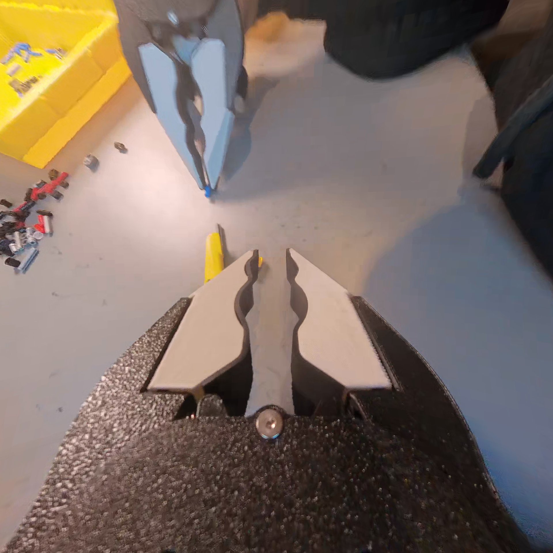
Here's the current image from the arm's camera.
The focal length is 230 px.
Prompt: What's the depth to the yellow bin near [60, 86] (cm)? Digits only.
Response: 23.9

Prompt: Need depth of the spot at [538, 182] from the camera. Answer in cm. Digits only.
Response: 14.2

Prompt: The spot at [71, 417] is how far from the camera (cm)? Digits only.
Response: 16.7

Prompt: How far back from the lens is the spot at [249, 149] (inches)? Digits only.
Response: 9.3

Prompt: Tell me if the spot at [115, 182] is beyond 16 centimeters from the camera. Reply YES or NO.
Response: YES

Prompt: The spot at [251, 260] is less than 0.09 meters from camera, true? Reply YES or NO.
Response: NO

